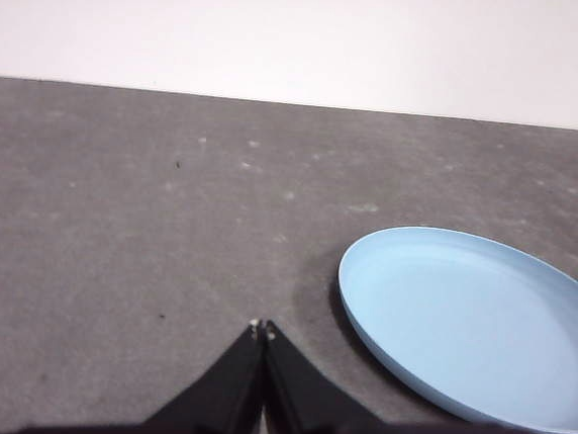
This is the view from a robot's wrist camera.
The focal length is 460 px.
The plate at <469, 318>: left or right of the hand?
right

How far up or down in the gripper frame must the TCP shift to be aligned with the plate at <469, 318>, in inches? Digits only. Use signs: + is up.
-3.8

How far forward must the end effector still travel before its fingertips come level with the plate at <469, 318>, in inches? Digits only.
7.5

